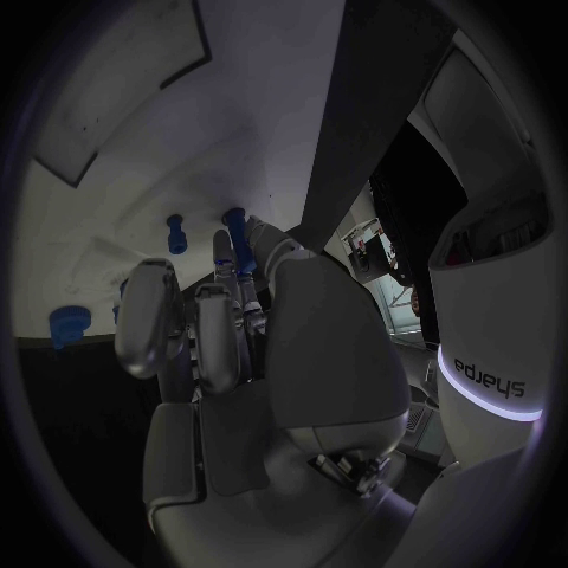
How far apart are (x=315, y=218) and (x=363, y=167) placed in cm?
10.4

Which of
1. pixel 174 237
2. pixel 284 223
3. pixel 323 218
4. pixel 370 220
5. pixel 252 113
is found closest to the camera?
pixel 252 113

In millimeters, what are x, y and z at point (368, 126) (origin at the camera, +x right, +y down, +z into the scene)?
(83, -119, 108)

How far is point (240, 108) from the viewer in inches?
2.47

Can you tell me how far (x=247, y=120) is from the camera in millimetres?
71

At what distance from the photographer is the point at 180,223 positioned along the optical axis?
0.10m

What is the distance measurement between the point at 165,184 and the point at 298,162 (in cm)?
10.4

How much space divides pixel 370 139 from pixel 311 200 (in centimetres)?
9.6

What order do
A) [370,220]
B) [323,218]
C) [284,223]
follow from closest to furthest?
[284,223]
[323,218]
[370,220]

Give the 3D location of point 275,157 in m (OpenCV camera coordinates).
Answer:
(-0.004, -0.076, 0.107)

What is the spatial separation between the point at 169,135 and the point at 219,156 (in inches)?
1.23

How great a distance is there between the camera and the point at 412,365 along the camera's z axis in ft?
1.16

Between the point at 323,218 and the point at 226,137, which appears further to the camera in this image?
the point at 323,218

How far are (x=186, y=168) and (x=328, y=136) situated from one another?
0.361ft

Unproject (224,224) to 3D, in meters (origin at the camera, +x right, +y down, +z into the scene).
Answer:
(-0.052, -0.044, 0.138)

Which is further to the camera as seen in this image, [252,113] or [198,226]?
[198,226]

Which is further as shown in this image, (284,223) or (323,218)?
(323,218)

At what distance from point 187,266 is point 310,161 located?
165mm

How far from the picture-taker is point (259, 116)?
0.07 m

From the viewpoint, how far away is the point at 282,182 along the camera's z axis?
5.46 inches

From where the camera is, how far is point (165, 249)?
120 mm

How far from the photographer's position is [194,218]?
11.1 centimetres

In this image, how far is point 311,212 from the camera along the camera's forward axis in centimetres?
23.0
